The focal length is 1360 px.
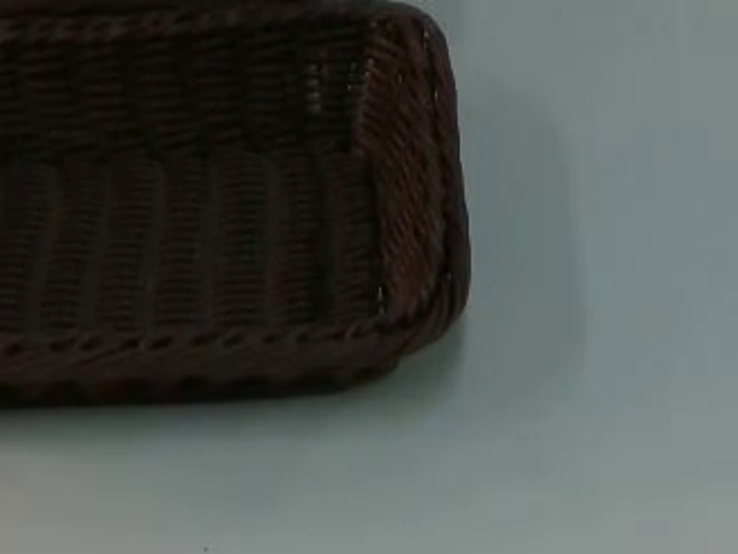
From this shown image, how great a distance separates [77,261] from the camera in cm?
55.0

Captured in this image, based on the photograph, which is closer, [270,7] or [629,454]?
[629,454]

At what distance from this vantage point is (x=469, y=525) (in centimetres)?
46.1

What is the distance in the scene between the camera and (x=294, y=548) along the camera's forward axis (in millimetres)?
458

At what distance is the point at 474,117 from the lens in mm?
621

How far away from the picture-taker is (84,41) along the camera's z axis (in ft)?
1.880

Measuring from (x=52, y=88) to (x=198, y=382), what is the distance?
0.163 m

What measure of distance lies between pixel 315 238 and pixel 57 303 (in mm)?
104

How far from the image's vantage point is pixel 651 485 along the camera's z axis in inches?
18.43

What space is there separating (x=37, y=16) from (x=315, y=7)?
0.115 meters

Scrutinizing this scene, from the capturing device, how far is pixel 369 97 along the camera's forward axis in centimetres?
57.8

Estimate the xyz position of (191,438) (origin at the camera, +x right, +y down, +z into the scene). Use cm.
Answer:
(-6.5, 5.9, 49.7)

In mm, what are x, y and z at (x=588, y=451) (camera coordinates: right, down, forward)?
(78, 62, 480)

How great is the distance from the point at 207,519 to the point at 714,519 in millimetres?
174

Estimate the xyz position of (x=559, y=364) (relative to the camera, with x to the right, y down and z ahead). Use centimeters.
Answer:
(7.2, 3.3, 51.2)

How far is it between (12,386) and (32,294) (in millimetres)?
60

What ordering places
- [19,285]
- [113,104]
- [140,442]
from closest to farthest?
[140,442] → [19,285] → [113,104]

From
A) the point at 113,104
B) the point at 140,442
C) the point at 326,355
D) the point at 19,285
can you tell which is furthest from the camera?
the point at 113,104

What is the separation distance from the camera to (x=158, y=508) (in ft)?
1.558

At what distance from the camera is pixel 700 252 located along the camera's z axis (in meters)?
0.550

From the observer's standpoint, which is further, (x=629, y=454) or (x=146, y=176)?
(x=146, y=176)

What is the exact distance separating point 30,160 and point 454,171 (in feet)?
0.659

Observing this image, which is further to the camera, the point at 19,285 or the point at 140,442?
the point at 19,285
